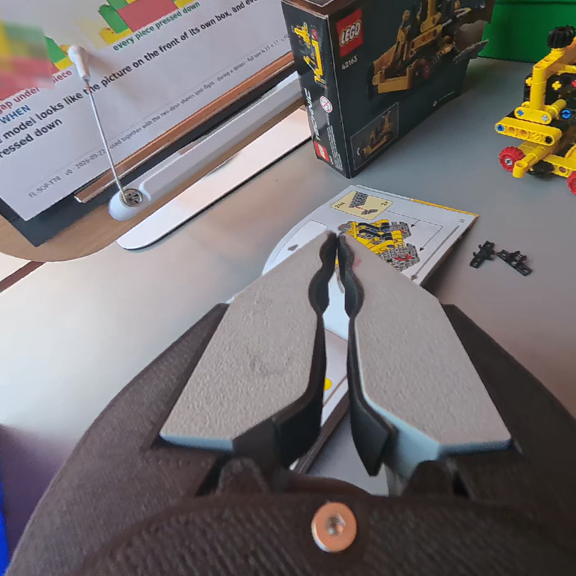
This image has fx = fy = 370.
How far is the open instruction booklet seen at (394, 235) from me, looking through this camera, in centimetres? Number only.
22.5
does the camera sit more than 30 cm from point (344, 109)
No
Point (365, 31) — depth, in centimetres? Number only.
21.3
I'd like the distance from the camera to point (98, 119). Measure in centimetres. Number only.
22.6
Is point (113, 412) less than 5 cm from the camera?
No
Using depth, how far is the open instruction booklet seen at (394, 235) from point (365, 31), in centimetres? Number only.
12.6
